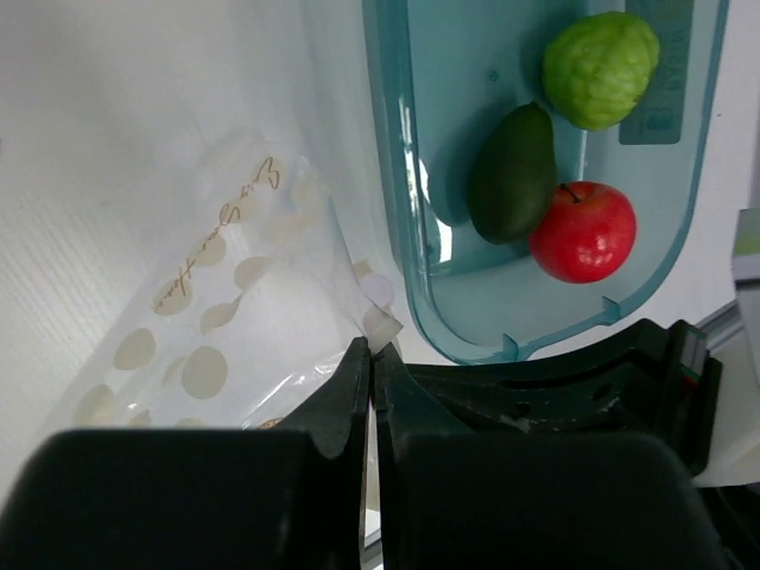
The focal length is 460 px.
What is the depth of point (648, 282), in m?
0.37
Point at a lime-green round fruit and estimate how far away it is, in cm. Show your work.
Position in the image: (600, 64)
Opposite edges: (566, 30), (637, 101)
Size in pixels = √((637 - 566)² + (101 - 30)²) = 100 px
Physical size ≈ 6.8 cm
Distance = focal length × physical size / size in pixels = 460 × 6.8 / 100 = 31.3 cm
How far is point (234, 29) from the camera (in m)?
0.26
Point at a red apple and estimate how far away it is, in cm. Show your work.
Position in the image: (584, 238)
Opposite edges: (561, 279), (611, 187)
Size in pixels = √((611 - 561)² + (279 - 187)²) = 105 px
Physical size ≈ 7.7 cm
Distance = focal length × physical size / size in pixels = 460 × 7.7 / 105 = 33.7 cm
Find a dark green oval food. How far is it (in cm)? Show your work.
Position in the image: (513, 178)
Opposite edges: (495, 242), (536, 103)
Size in pixels = √((536 - 495)² + (242 - 103)²) = 145 px
Physical size ≈ 10.0 cm
Distance = focal length × physical size / size in pixels = 460 × 10.0 / 145 = 31.7 cm
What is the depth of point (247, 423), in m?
0.33
